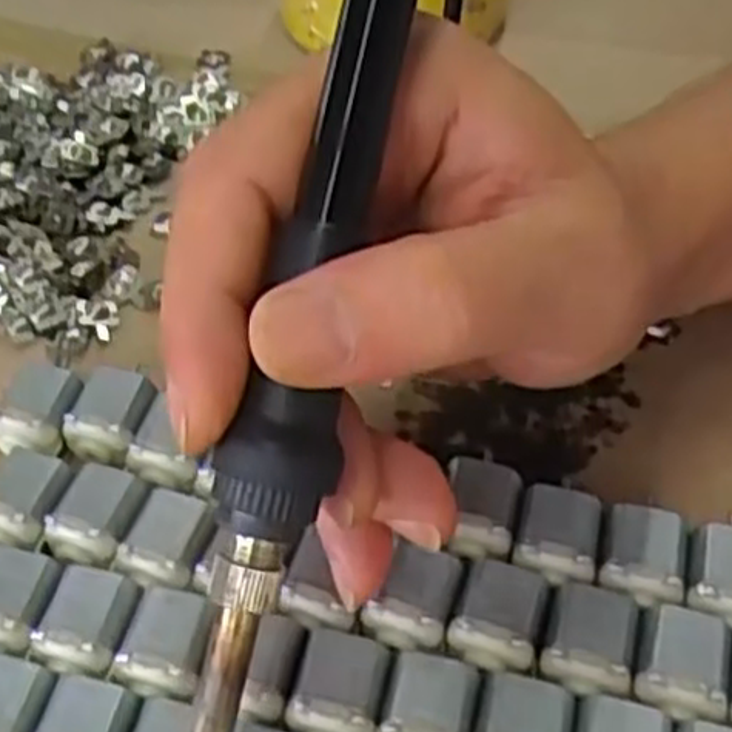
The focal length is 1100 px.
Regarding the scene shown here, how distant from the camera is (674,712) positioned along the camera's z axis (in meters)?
0.234

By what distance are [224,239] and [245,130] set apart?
0.84 inches

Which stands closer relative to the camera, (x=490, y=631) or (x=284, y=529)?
(x=284, y=529)

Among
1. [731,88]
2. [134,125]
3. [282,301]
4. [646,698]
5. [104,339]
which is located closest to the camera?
[282,301]

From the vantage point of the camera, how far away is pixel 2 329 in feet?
1.039

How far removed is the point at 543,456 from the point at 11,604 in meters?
0.136

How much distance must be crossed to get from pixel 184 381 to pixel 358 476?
0.134 feet

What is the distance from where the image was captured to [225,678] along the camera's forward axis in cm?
19.4

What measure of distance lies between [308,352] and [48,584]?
110 millimetres

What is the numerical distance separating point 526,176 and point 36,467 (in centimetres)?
14.1

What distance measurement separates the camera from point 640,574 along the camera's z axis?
25.0 cm

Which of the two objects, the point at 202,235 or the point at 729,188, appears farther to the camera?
the point at 729,188

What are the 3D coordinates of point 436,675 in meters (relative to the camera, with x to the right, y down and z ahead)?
(0.015, 0.065, 0.235)

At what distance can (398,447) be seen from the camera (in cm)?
22.5

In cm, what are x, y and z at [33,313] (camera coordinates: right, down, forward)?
(-9.8, -1.5, 31.8)

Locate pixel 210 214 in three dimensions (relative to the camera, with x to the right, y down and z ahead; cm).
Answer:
(-2.7, -2.6, 19.0)

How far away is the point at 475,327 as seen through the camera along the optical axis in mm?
177

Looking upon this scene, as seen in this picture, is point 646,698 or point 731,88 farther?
point 731,88

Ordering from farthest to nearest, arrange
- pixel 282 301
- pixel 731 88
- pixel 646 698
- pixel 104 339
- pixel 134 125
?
pixel 134 125 → pixel 104 339 → pixel 731 88 → pixel 646 698 → pixel 282 301

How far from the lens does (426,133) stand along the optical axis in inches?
8.07

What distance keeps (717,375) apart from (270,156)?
165 millimetres

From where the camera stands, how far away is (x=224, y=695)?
0.194m

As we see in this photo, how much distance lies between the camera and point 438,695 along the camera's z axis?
9.17 inches
